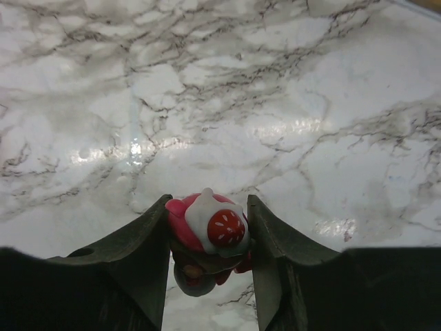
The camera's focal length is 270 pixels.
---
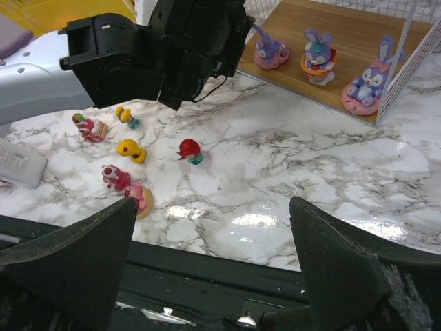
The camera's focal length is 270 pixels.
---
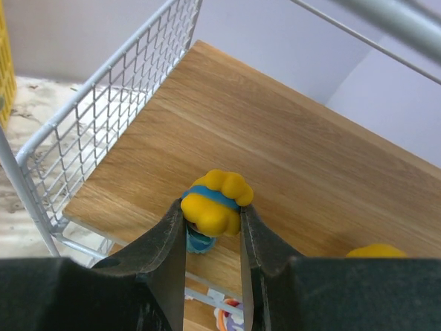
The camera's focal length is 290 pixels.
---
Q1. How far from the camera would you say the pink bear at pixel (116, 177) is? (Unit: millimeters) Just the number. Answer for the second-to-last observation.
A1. 491

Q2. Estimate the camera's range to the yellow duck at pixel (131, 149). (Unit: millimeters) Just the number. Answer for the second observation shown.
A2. 500

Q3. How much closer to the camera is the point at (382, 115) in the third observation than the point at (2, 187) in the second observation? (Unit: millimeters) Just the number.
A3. 135

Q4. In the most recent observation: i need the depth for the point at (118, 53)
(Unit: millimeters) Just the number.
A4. 135

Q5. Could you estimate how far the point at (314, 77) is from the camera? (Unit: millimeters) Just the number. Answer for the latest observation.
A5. 614

